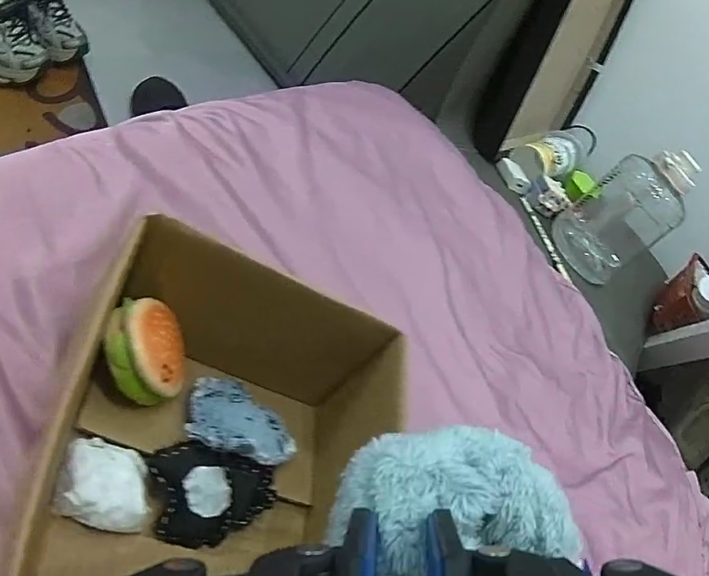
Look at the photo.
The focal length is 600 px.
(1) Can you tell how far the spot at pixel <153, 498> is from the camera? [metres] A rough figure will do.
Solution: 0.28 metres.
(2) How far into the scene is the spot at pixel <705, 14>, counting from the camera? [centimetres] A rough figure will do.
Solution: 86 centimetres.
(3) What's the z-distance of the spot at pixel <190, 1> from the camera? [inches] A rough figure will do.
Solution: 56 inches.
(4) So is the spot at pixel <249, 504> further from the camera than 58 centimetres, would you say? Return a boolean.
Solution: False
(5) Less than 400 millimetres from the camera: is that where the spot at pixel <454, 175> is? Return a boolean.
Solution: False
